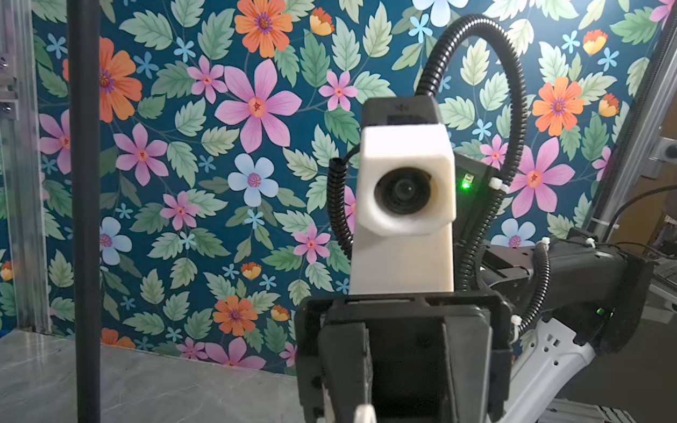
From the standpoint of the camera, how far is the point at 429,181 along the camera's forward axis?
0.134 meters

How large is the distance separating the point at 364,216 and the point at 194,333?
745mm

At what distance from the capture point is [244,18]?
613 millimetres

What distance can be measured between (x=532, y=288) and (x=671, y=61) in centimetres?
54.6

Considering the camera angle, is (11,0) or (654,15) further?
(11,0)

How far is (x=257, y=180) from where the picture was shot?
26.76 inches

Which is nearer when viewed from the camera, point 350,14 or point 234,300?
point 350,14

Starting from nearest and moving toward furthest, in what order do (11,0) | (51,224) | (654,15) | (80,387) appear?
(80,387)
(654,15)
(11,0)
(51,224)

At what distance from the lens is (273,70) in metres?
0.628

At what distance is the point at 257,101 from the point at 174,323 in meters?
0.456

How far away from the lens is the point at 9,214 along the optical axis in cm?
71.0

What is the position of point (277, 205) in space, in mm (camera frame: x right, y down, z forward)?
(-108, -7, 687)

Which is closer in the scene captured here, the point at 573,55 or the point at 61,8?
the point at 573,55

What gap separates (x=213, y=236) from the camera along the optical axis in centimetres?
71.8

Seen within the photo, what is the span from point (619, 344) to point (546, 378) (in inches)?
3.59

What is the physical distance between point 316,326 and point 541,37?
2.044ft

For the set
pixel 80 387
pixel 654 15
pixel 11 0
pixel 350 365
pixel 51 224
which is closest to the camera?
pixel 350 365

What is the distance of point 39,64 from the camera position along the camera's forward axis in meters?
0.669

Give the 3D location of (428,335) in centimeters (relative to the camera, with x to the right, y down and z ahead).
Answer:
(3.9, 5.0, 14.8)

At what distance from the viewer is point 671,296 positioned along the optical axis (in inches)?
20.22

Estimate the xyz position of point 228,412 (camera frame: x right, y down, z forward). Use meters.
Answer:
(-0.188, 0.330, 0.631)

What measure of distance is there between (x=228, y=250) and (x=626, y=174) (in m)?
0.754

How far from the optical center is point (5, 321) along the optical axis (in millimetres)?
736
